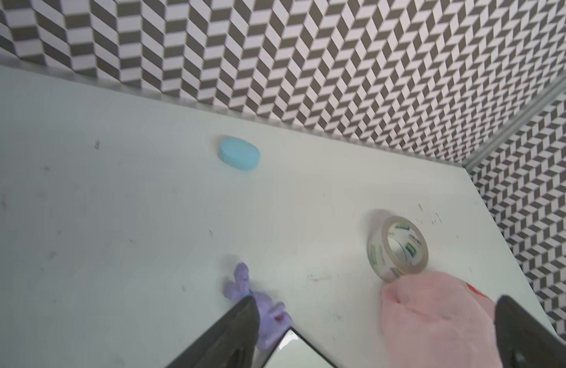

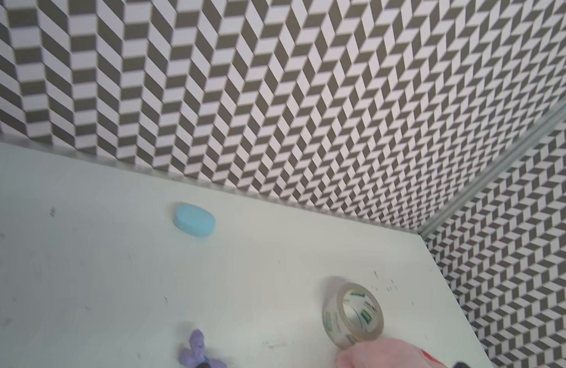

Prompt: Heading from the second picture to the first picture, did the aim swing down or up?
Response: Down.

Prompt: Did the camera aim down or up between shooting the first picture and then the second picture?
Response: Up.

